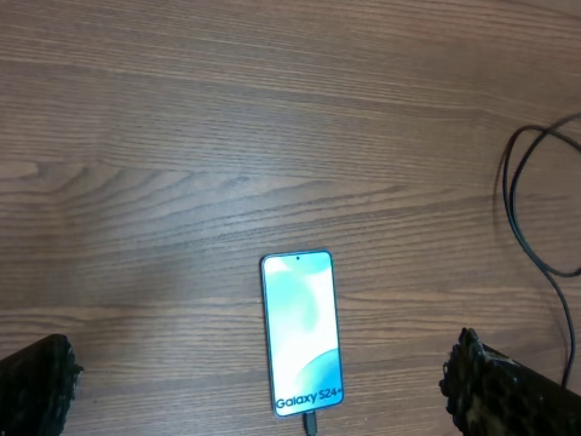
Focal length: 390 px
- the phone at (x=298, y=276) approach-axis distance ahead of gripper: 10.2 inches
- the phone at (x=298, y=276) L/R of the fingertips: right
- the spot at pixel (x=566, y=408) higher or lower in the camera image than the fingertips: lower
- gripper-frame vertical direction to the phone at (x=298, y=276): down
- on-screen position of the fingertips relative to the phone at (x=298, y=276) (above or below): below
